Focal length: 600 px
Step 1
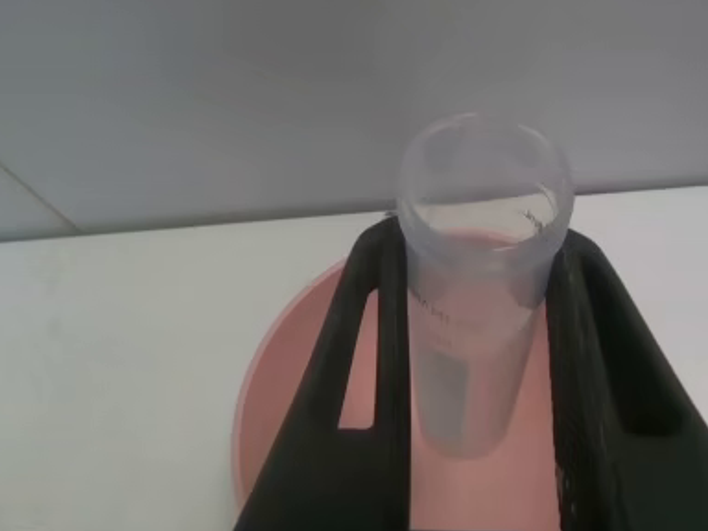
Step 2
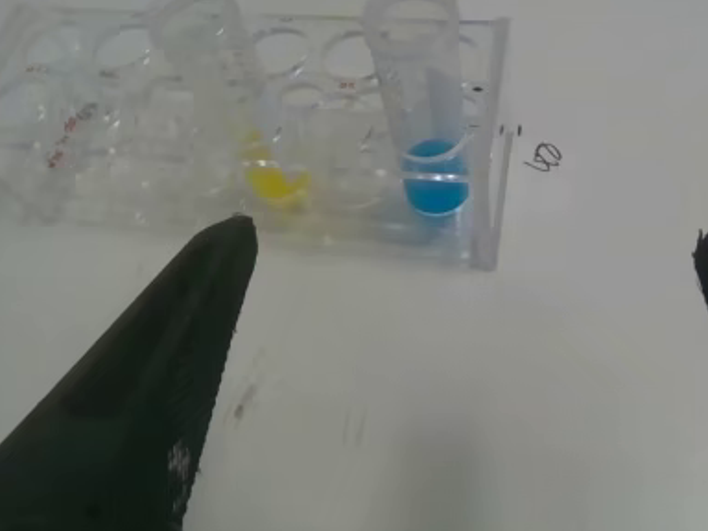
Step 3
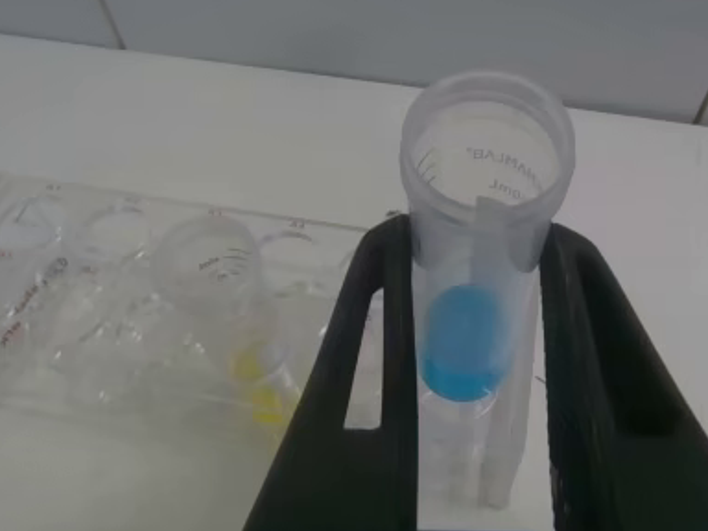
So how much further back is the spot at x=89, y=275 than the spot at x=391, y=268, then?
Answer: ~22.0 cm
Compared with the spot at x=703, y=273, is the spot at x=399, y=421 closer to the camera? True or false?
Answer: true
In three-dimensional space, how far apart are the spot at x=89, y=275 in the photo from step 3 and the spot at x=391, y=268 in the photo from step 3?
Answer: ~26.4 cm
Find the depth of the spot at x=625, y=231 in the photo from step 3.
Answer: ~32.0 cm
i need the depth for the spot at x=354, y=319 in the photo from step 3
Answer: ~10.4 cm
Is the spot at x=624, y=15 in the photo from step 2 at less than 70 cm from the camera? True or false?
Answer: true
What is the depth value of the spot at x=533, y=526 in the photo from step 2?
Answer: ~21.9 cm
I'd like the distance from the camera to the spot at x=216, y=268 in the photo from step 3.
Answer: ~18.4 cm
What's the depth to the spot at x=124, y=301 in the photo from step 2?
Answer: ~30.8 cm
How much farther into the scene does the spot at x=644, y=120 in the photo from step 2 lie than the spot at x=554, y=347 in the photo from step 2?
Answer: ~4.4 cm
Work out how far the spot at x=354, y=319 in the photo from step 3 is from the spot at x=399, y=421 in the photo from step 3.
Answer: ~2.5 cm
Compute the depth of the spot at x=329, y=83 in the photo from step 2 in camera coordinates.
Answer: ~33.9 cm
